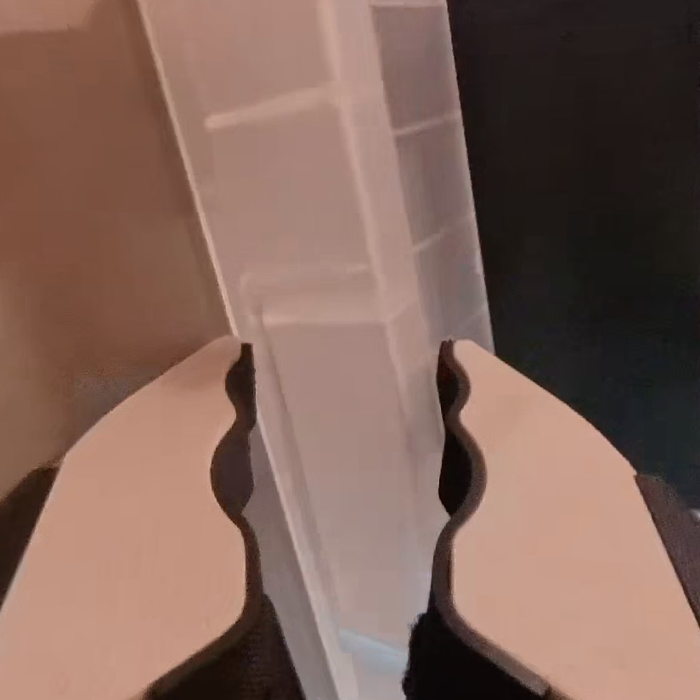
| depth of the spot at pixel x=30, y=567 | 8 centimeters. |
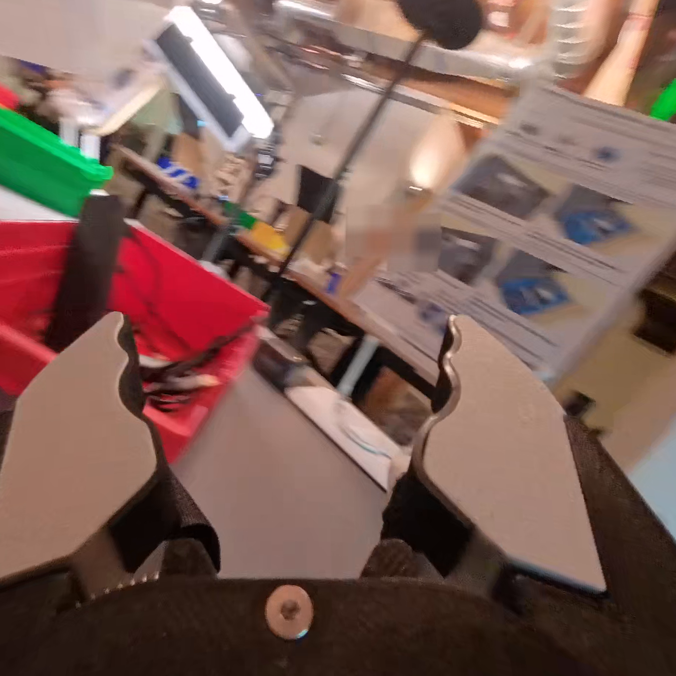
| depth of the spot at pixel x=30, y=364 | 25 centimeters. |
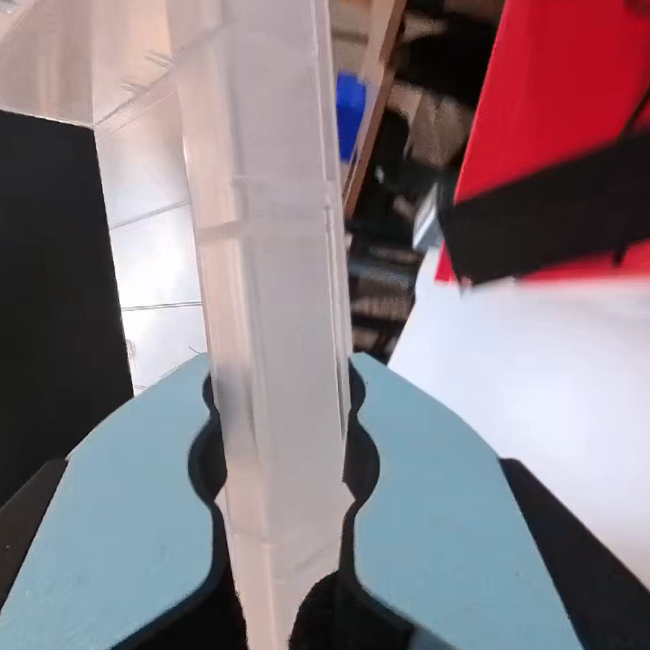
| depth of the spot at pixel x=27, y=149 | 20 centimeters. |
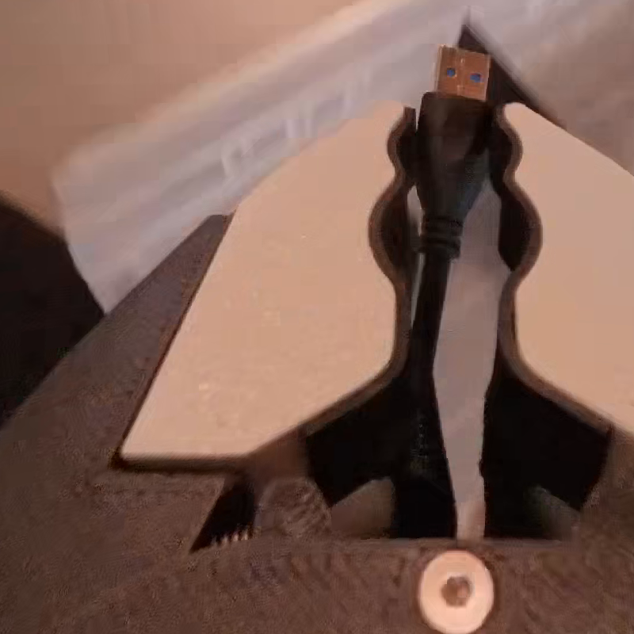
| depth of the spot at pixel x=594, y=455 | 7 centimeters. |
